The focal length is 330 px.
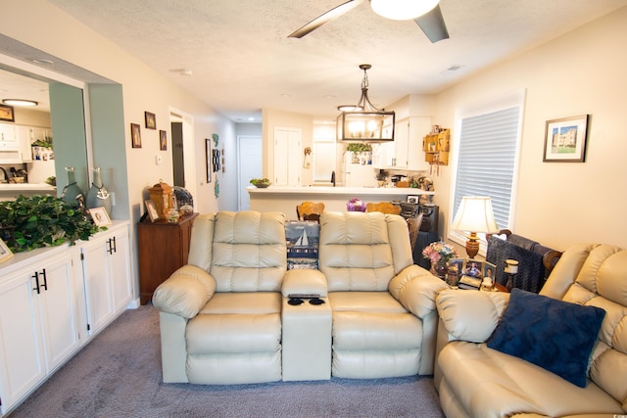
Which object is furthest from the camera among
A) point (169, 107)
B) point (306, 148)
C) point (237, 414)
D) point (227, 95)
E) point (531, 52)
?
point (306, 148)

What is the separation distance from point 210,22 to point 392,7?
1548 mm

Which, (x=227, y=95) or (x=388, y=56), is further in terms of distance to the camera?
(x=227, y=95)

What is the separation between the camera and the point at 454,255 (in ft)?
8.74

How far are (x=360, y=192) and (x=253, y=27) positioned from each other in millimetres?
3054

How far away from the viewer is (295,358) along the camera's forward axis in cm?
220

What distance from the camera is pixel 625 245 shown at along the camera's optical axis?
2113 mm

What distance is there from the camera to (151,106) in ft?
12.3

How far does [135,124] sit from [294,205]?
2.57 metres

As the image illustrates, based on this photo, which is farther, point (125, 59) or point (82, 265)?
point (125, 59)

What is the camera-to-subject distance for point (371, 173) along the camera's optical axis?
25.1 ft

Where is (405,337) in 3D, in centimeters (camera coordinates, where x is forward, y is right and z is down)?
(220, 61, 86)

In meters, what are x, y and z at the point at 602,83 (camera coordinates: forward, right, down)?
(2.31, 2.03, -0.88)

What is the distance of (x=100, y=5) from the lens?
2.24m

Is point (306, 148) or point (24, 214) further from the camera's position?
point (306, 148)

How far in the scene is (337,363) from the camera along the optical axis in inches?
87.9

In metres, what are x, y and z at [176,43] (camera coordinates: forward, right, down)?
(2.92, -1.21, -1.47)

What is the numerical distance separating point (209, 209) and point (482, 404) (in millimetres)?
5807

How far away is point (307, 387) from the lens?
7.20 ft

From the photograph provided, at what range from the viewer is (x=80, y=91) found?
306 centimetres

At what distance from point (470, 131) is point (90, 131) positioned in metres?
4.20

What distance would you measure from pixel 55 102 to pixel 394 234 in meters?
3.22

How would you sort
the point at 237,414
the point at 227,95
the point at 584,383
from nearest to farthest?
the point at 584,383
the point at 237,414
the point at 227,95
